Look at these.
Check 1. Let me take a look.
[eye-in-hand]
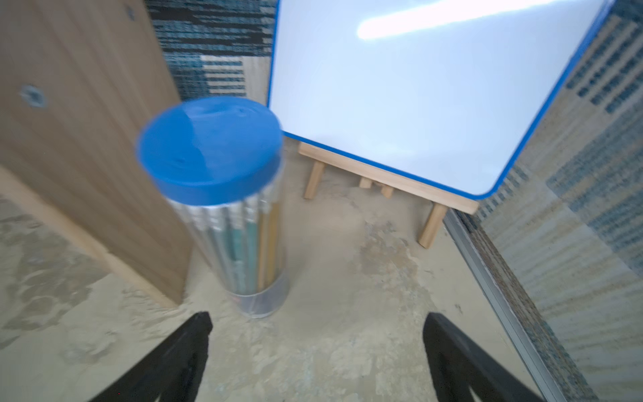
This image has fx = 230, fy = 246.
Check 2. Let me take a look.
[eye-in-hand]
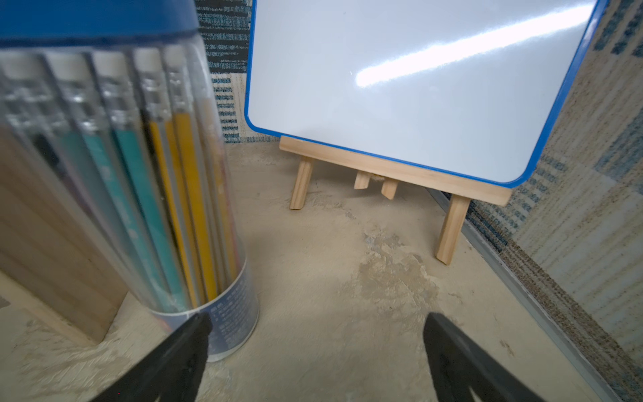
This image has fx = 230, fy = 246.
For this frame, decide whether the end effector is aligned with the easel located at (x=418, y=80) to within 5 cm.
no
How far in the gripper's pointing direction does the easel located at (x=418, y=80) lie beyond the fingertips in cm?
17.2
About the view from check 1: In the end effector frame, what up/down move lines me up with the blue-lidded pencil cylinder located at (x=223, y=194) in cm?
4.5 up
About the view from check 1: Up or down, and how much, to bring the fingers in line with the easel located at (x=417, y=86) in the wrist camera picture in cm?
8.0 up
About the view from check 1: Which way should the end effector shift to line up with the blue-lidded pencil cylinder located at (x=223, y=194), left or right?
left
